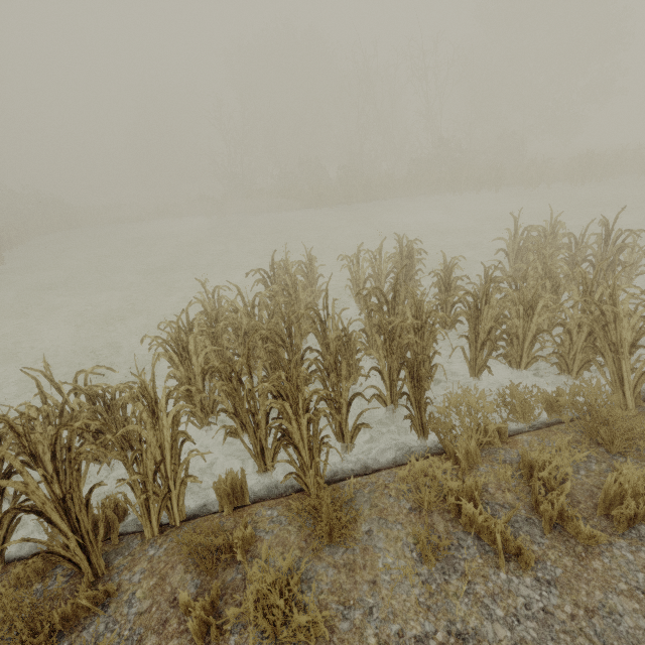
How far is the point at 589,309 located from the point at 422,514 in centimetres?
357

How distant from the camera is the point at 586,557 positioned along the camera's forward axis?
2713 mm

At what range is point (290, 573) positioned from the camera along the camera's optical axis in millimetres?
2875

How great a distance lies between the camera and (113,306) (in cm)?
1163

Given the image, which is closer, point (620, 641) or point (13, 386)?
point (620, 641)

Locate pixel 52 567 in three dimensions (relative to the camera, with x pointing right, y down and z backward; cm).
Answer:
(-272, 247, -325)

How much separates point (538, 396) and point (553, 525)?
182 cm

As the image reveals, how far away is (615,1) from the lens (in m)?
28.4

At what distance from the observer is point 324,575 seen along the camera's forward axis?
2828 millimetres

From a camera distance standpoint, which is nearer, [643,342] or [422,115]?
[643,342]

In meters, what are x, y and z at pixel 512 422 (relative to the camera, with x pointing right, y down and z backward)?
(2.59, 1.37, -4.40)

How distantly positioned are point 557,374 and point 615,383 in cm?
107

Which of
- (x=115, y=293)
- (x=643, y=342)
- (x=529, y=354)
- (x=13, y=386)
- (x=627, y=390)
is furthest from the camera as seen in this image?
(x=115, y=293)

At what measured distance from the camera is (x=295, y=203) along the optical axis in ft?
84.6

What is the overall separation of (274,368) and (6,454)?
3.30m

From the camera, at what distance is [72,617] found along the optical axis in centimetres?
273

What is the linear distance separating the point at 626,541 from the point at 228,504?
12.4ft

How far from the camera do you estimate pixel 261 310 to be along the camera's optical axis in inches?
231

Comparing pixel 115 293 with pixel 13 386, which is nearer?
pixel 13 386

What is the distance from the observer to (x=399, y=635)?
242cm

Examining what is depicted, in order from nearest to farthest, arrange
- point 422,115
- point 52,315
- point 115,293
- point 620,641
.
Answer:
point 620,641, point 52,315, point 115,293, point 422,115
